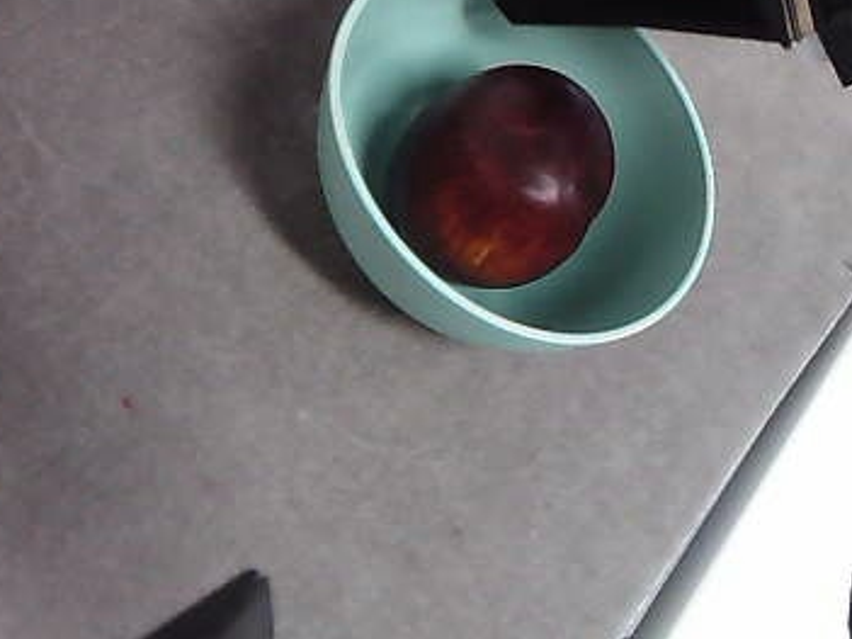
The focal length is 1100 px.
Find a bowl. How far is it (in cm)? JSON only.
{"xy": [426, 27], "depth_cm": 32.4}
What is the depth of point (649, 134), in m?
0.34
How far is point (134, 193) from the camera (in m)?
0.30
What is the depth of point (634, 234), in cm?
34.2
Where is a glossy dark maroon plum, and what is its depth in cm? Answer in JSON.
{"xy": [506, 166], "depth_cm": 29.2}
